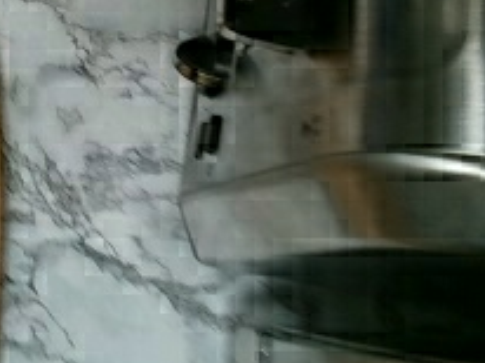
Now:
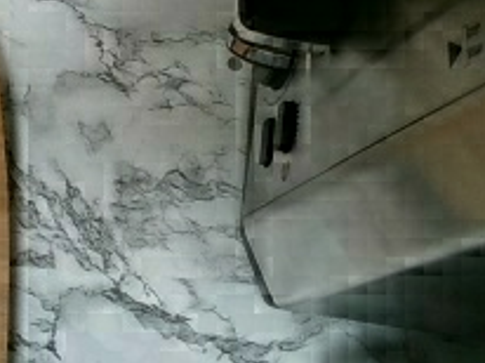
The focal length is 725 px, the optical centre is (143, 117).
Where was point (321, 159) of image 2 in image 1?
[233, 168]
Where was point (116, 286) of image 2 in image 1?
[81, 239]
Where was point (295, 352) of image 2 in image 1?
[215, 293]
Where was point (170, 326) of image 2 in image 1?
[122, 271]
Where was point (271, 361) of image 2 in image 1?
[197, 299]
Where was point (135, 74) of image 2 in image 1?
[103, 67]
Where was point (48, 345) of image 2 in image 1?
[28, 283]
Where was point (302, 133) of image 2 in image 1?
[223, 143]
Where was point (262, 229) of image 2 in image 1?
[192, 210]
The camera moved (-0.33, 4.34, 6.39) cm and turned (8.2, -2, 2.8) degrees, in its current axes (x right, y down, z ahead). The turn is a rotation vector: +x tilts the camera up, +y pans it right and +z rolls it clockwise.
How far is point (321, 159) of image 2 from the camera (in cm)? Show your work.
In image 1: (233, 168)
Lens distortion: small
With the camera's turn undone = (233, 168) rotated by (-8.2, 2, -2.8) degrees = (266, 269)
Disparity in y = 269 - 159 = 110 px
Pixels from centre = 269 - 117 = 152 px
Depth = (focal length · move down - pixels from centre · move ahead) / disparity = (725 · 4.34 - 152 · 6.39) / 110 = (3146.5 - 971.28) / 110 = 2175.22 / 110 = 19.8 cm
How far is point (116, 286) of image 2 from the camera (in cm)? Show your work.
In image 1: (81, 239)
Lens distortion: small
With the camera's turn undone = (81, 239) rotated by (-8.2, 2, -2.8) degrees = (114, 351)
Disparity in y = 351 - 286 = 65 px
Pixels from centre = 351 - 117 = 234 px
Depth = (focal length · move down - pixels from centre · move ahead) / disparity = (725 · 4.34 - 234 · 6.39) / 65 = (3146.5 - 1495.26) / 65 = 1651.24 / 65 = 25.4 cm
